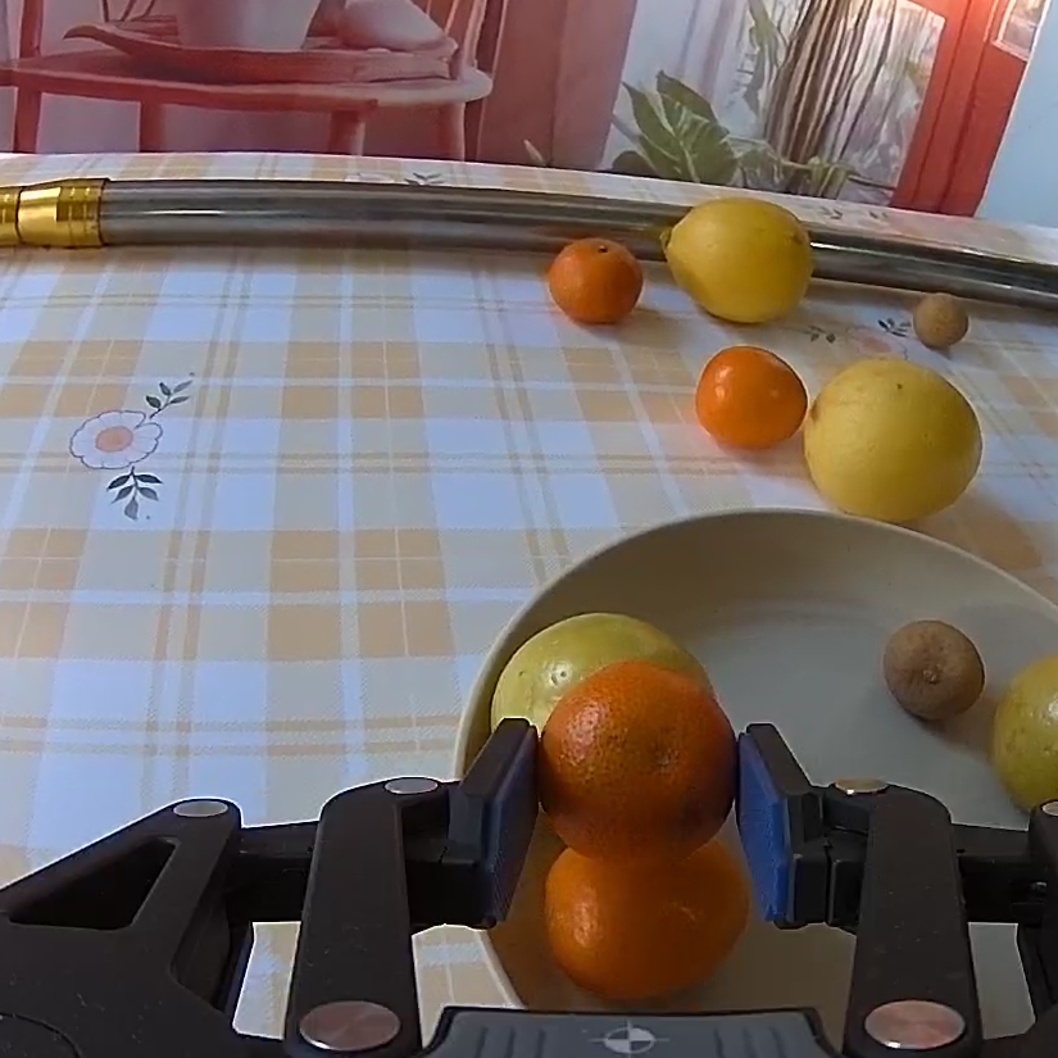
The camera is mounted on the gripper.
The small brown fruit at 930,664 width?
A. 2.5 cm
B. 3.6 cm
A
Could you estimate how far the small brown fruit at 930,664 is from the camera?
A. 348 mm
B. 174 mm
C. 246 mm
C
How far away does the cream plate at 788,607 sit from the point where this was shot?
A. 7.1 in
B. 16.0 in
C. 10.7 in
C
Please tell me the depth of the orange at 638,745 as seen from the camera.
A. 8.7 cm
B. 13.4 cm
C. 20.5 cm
B
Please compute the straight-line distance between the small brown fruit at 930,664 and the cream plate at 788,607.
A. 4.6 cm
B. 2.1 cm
A
